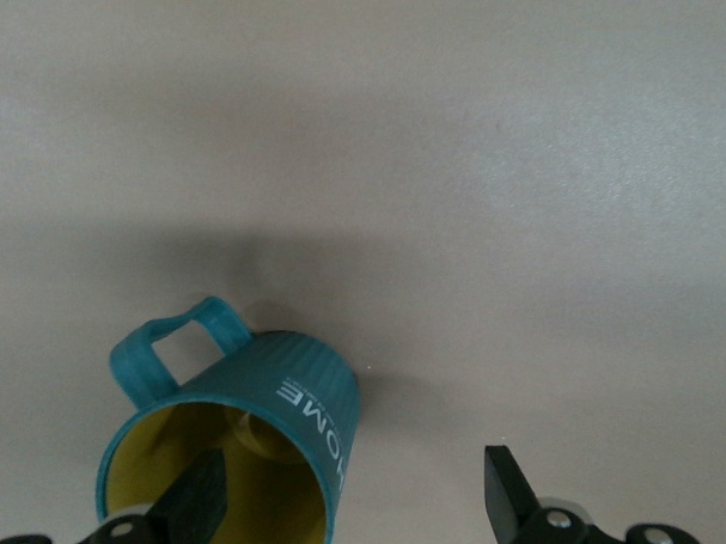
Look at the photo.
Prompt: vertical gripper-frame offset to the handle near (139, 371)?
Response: up by 33 mm

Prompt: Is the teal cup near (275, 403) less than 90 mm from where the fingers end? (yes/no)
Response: yes

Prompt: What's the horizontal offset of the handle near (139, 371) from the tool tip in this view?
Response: left by 72 mm

